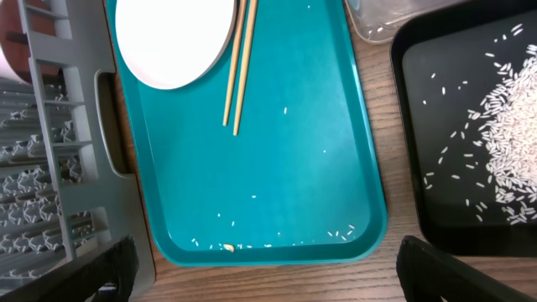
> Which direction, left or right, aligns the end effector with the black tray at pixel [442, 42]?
right
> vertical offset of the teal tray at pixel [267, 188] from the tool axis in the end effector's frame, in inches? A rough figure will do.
down 4
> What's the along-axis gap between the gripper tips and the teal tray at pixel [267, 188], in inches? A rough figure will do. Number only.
8
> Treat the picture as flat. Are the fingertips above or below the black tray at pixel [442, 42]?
below
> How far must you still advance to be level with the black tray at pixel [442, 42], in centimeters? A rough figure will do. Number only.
18
